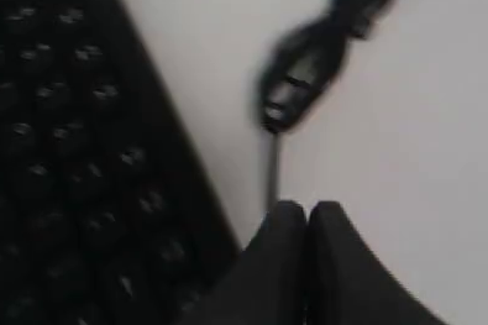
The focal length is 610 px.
Q1. If we only count the gripper's forward direction, how far is the keyboard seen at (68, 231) from the fingertips? Measure in centimetres.
A1. That'd be 10.0 centimeters.

Q2. How far left/right must the TCP travel to sit in line with the keyboard? Measure in centimetres.
A2. 8.7 centimeters left to line up with the keyboard.

